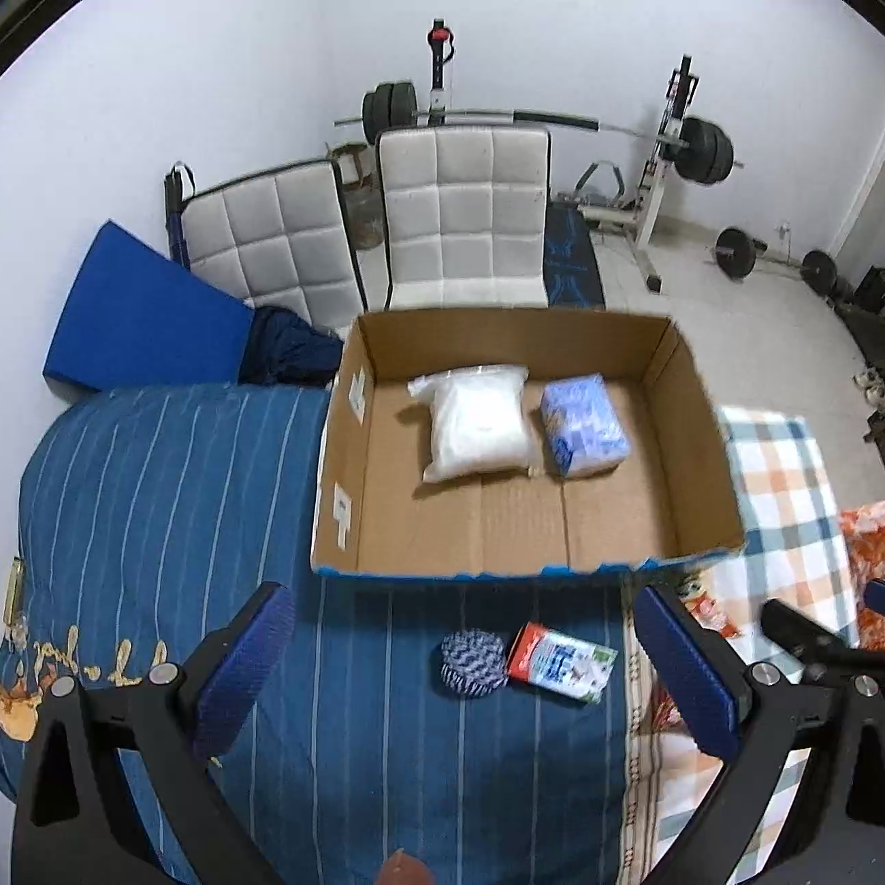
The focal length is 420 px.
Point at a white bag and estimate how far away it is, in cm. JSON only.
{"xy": [480, 423], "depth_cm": 42.4}
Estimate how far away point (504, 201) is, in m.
0.911
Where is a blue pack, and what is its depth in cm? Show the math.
Pixel: (585, 426)
Edge pixels: (546, 437), (616, 414)
Apparent span = sqrt((616 - 546)^2 + (437 - 414)^2) = 74 px
Real span: about 8.2 cm
Depth = focal length * real span / apparent span = 420 * 8.2 / 74 = 46.5 cm
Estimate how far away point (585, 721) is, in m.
0.329
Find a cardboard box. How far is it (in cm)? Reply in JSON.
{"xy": [698, 423], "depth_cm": 36.7}
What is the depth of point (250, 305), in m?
0.971
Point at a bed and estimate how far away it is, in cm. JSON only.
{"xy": [153, 491], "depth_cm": 47.9}
